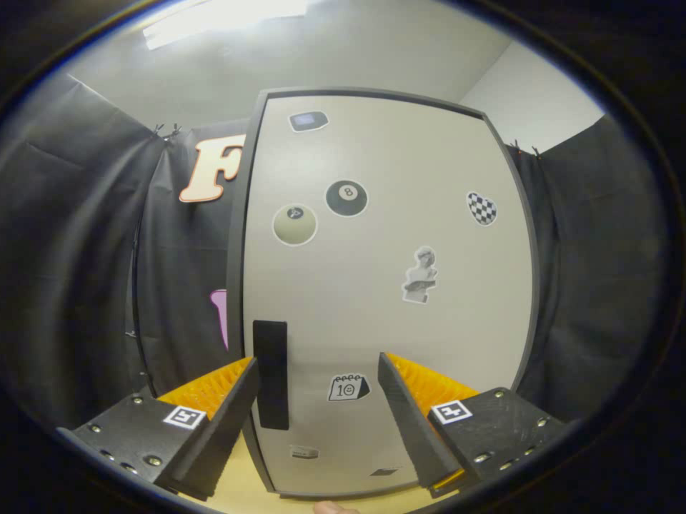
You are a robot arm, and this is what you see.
I need the depth offset of the spot at column 443, row 224 relative to the black vertical handle located at column 271, row 375, please. Report lengths in metres. Answer: About 0.040 m
How far are the tall cabinet located at column 386, row 285 and the spot at column 310, row 427 from each other? Report lengths in metres. Answer: About 0.189 m
Where along the depth axis is the tall cabinet located at column 386, row 285, counting from the camera? Report lengths in metres. Answer: About 0.211 m
Tell me the distance between the camera and the spot at column 310, row 427. Report lengths in metres. Answer: About 0.179 m
Give the depth of the spot at column 364, row 189 relative to the camera. Report lengths in metres. Answer: About 0.230 m
how far away is the spot at column 189, row 354 from the camera in this shot
Report lengths in metres. Answer: About 0.577 m
